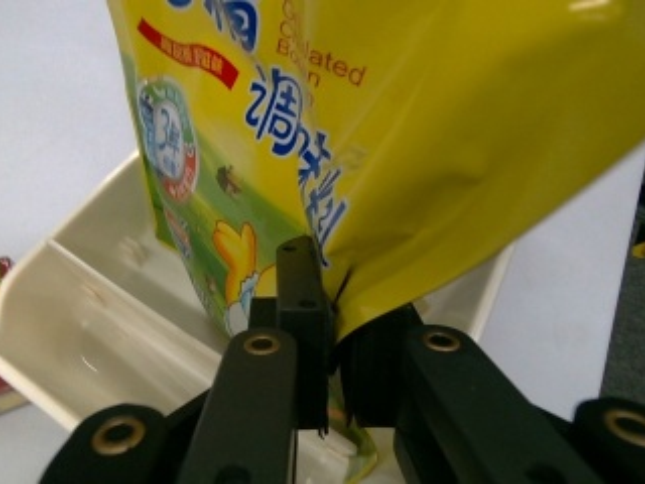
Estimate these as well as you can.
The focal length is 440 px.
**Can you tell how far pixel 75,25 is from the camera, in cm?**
Around 28.7cm.

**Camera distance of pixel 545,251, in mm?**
Around 257mm.

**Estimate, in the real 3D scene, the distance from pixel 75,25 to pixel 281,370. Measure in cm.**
Around 32.5cm.

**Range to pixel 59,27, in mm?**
Around 283mm.

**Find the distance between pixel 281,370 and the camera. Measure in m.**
Around 0.063m.

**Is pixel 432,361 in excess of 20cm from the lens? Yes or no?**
No.

